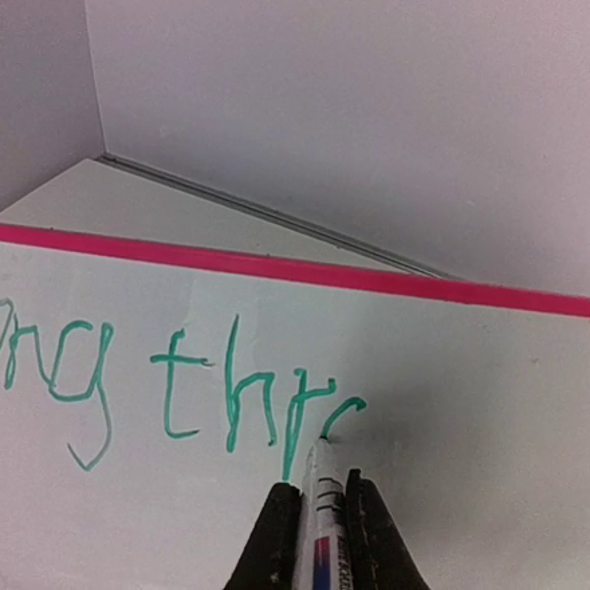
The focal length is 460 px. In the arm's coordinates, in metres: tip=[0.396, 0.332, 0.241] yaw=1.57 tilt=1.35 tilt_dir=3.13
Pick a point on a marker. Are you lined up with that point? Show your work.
Marker: pixel (322, 569)
Spot straight below the gripper: (330, 501)
Offset right in the image ≈ -0.003 m
Offset up in the image ≈ -0.021 m
Image right, in the arm's axes = (cos(yaw), sin(yaw)) = (cos(1.57), sin(1.57)) = (0.001, 1.000)
Image up, in the arm's axes = (-sin(yaw), cos(yaw)) = (-1.000, 0.001)
Move = offset right × image right + offset up × image up = -0.003 × (0.001, 1.000) + (-0.021) × (-1.000, 0.001) = (0.021, -0.003) m
Goal = tip + move = (0.396, 0.332) + (0.021, -0.003) = (0.417, 0.329) m
Length of the move = √(0.021² + (-0.003)²) = 0.021 m
Lined up (within 0.02 m)? 0.021 ≥ 0.02, so no
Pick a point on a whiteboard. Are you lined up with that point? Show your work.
Whiteboard: pixel (122, 409)
Spot straight below the gripper: (330, 501)
Offset right in the image ≈ -0.065 m
Offset up in the image ≈ 0.038 m
Image right, in the arm's axes = (cos(yaw), sin(yaw)) = (cos(1.57), sin(1.57)) = (0.001, 1.000)
Image up, in the arm's axes = (-sin(yaw), cos(yaw)) = (-1.000, 0.001)
Move = offset right × image right + offset up × image up = -0.065 × (0.001, 1.000) + 0.038 × (-1.000, 0.001) = (-0.038, -0.065) m
Goal = tip + move = (0.396, 0.332) + (-0.038, -0.065) = (0.358, 0.267) m
Length of the move = √((-0.038)² + (-0.065)²) = 0.075 m
Lined up (within 0.02 m)? 0.075 ≥ 0.02, so no
